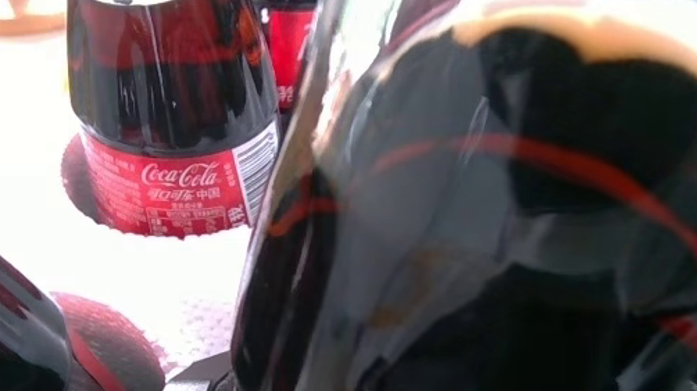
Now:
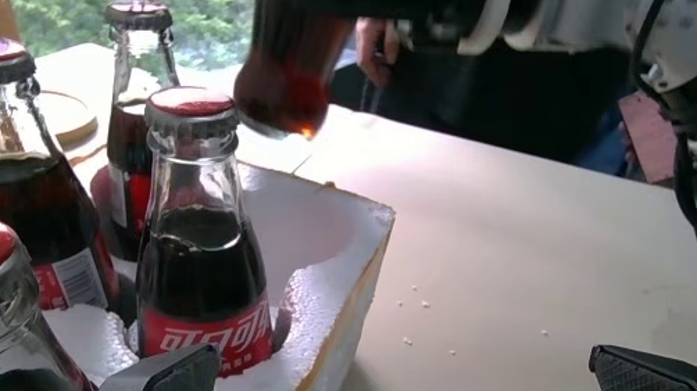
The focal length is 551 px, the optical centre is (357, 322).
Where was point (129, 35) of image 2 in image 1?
out of view
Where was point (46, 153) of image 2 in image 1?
out of view
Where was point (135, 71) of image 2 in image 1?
out of view
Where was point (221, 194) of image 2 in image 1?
out of view
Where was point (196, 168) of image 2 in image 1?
out of view
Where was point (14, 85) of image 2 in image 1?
out of view
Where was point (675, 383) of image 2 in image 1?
on the gripper
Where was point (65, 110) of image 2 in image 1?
out of view
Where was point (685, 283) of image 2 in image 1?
out of view
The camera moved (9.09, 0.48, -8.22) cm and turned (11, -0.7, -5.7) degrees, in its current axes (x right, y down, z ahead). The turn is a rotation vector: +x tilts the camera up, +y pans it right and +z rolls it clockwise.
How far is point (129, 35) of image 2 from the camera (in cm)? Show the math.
Match in image 1: out of view, so can't triangulate
Estimated depth ≈ 24.2 cm
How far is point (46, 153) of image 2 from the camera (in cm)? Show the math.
Match in image 1: out of view, so can't triangulate
Estimated depth ≈ 20.3 cm
